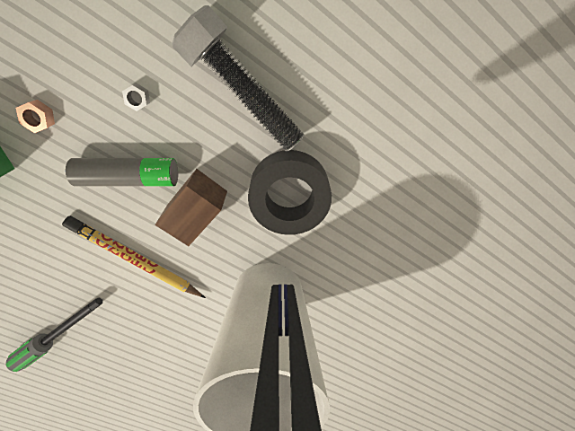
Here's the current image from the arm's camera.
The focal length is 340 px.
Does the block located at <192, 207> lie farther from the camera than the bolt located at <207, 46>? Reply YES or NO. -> YES
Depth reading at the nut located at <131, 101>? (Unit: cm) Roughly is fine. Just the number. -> 21
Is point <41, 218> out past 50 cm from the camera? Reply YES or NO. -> NO
